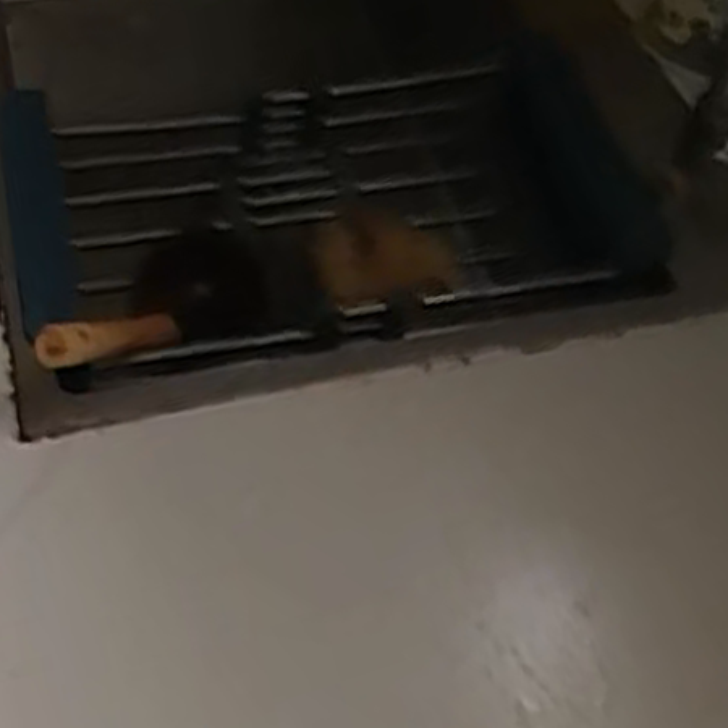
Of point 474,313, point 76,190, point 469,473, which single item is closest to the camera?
point 469,473

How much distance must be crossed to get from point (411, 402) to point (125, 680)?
0.198 m

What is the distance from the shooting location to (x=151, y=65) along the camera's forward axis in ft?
3.548

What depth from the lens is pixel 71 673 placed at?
0.566 meters

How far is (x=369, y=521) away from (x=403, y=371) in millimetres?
88

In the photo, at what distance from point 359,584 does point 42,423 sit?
0.566 feet

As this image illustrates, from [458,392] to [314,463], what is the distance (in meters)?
0.088

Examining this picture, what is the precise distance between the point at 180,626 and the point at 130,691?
0.036 metres

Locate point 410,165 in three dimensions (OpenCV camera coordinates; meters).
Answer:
(0.032, -0.138, 0.875)

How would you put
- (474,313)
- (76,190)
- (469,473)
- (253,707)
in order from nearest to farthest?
(253,707) → (469,473) → (474,313) → (76,190)

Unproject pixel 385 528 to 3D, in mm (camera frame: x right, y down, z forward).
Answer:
(9, 77, 620)

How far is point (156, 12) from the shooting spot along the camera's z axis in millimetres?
1090

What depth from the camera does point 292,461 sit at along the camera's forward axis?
0.630 meters

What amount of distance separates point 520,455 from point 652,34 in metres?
0.338

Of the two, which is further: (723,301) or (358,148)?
(358,148)

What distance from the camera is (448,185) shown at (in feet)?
2.919

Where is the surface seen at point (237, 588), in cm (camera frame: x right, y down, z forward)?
(-6.0, 10.2, 59.6)

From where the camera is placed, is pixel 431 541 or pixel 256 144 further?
pixel 256 144

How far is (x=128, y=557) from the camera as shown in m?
0.591

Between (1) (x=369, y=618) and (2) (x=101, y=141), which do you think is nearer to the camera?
(1) (x=369, y=618)

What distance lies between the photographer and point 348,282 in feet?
2.400

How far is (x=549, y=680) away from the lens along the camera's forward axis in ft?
1.941

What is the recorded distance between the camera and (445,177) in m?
0.886
